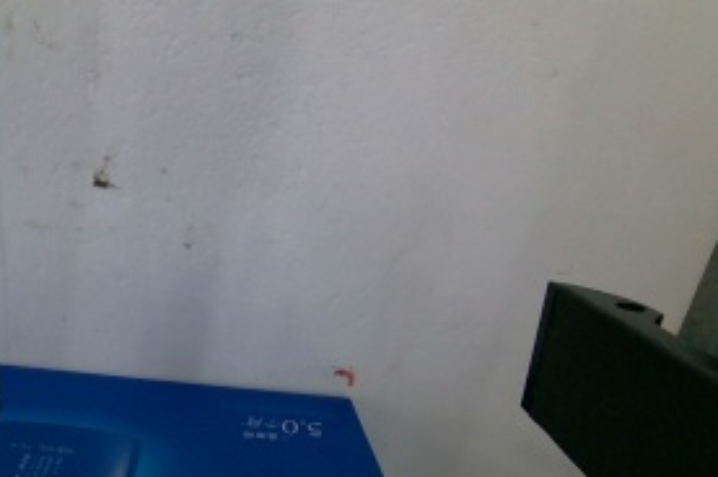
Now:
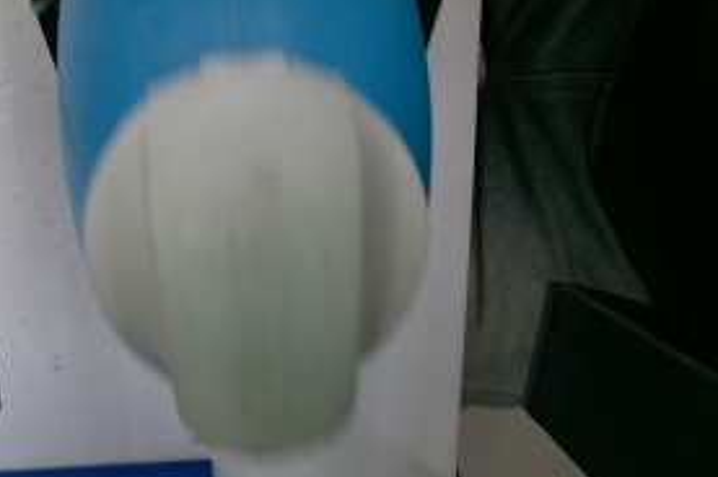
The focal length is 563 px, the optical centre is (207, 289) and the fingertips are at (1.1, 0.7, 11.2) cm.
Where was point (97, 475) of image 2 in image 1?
[220, 396]
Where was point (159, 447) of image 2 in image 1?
[291, 372]
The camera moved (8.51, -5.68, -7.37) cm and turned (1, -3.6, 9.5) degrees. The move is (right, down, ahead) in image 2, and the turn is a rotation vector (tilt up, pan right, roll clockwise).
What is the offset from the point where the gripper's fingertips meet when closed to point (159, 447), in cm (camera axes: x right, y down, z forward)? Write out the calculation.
Same point in image 1: (291, 372)
Lens distortion: small
Corrected for the turn = (291, 372) rotated by (-1, 3.6, -9.5) degrees = (341, 365)
Parallax in x = 341 - 159 = 182 px
Pixels from centre = 341 - 207 = 134 px
Depth = (focal length * move right - pixels from centre * move ahead) / parallax = (563 * 8.51 - 134 * (-7.37)) / 182 = (4791.13 - (-987.58)) / 182 = 5778.71 / 182 = 31.8 cm
Right of the camera = (x - centre x) * depth / focal length = (159 - 207) * 31.8 / 563 = -2.7 cm
Down from the camera = (y - centre y) * depth / focal length = (447 - 289) * 31.8 / 563 = 8.9 cm
From the fingertips = (right, down, depth) - fingertips = (-2.7, 8.9, 31.8) - (1.1, 0.7, 11.2) = (-3.8, 8.2, 20.6) cm
Between the fingers? no
